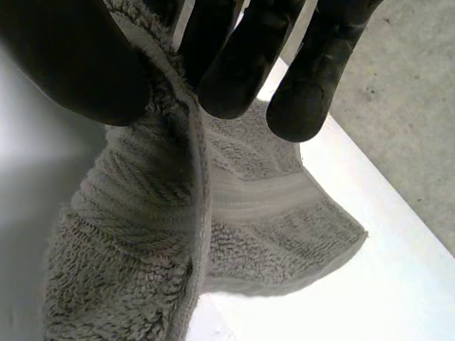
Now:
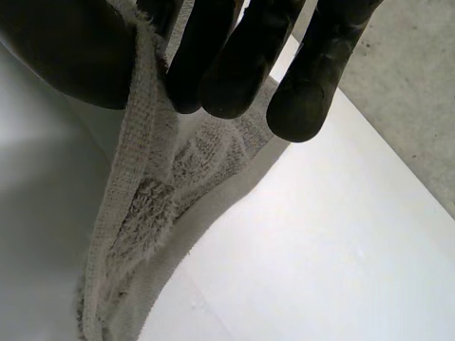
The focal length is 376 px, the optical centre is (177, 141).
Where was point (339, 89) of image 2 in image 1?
[345, 131]
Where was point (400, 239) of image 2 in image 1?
[408, 281]
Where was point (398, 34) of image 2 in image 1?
[401, 82]
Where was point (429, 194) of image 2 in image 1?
[435, 238]
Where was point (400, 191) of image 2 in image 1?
[406, 233]
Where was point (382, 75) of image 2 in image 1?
[386, 120]
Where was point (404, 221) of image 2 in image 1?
[411, 263]
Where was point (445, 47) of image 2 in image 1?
[445, 96]
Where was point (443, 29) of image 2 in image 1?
[443, 80]
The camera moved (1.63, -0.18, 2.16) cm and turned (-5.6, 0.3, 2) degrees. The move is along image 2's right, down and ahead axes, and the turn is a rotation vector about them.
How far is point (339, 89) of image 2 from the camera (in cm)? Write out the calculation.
In image 1: (345, 131)
Lens distortion: small
Without the rotation = (345, 131) rotated by (5.6, -0.3, -2) degrees = (343, 88)
Shift in x = 343 - 339 = 4 px, too small to triangulate
Estimated depth: about 64.1 cm
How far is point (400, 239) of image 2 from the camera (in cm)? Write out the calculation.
In image 1: (408, 281)
Lens distortion: small
Without the rotation = (408, 281) rotated by (5.6, -0.3, -2) degrees = (402, 232)
Shift in y = 232 - 239 = -7 px, too small to triangulate
Estimated depth: about 40.8 cm
